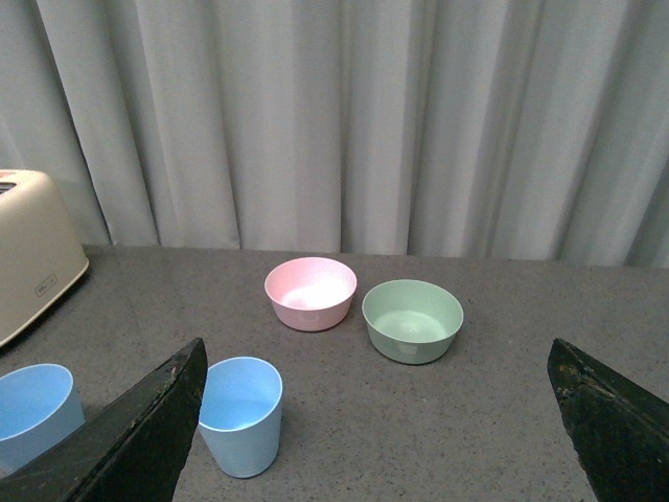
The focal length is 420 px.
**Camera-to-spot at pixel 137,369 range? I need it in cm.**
47.8

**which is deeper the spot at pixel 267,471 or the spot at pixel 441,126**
spot at pixel 441,126

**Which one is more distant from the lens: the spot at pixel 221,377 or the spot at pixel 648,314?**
spot at pixel 648,314

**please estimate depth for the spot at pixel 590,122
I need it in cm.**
58.0

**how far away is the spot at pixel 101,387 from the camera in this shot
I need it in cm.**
45.6

